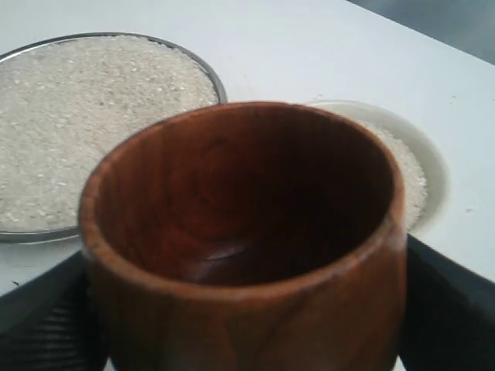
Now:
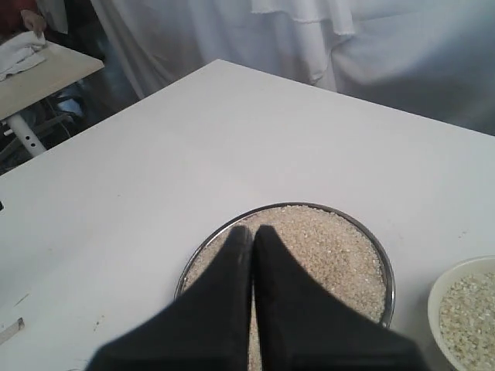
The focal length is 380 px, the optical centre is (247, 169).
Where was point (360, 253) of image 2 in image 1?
[197, 93]
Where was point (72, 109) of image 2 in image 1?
out of view
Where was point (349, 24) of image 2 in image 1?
out of view
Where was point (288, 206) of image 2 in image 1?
[121, 36]
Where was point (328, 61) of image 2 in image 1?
out of view
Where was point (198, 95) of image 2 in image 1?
out of view
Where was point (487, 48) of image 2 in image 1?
out of view
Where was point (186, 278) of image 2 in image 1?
out of view
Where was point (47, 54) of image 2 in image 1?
out of view
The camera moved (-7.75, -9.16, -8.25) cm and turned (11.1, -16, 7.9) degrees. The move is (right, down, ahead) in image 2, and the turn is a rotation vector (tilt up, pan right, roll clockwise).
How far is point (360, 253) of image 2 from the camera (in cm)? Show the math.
In image 1: (197, 93)
Lens distortion: small
Corrected for the turn = (197, 93) rotated by (-11.1, 16, -7.9) degrees = (299, 168)
Disparity in y = 168 − 253 = -85 px
Pixels from centre = 168 − 169 = -1 px
Depth = (focal length × move down − pixels from centre × move ahead) ÷ disparity = (380 × (-9.16) − (-1) × (-8.25)) ÷ (-85) = (-3480.8 − 8.25) ÷ (-85) = -3489.05 ÷ (-85) = 41.0 cm
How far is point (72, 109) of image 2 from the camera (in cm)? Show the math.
In image 1: out of view, so can't triangulate
Depth ≈ 350.4 cm
